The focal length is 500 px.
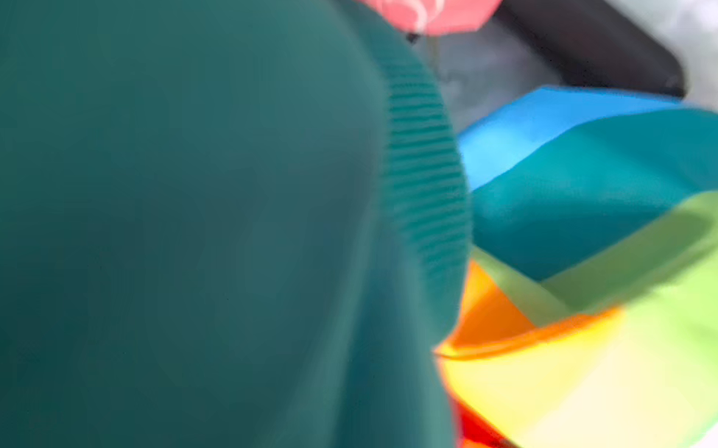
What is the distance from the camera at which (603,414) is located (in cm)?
14.0

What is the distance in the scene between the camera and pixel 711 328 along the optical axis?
0.13m

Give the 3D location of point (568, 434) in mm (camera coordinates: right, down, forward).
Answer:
(53, 49, 144)

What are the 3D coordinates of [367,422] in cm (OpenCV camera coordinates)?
(0.1, 2.3, 6.8)

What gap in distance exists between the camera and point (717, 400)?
0.453 feet

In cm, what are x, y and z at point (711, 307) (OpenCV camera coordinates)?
(8.1, 1.6, 12.9)

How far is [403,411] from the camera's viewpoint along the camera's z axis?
0.232 ft

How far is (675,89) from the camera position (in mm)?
216

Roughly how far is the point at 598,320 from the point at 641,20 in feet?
0.59

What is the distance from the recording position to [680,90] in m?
0.22

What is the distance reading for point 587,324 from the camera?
0.12 m

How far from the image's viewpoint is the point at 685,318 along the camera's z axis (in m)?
0.13

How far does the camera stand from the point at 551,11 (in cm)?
22.0
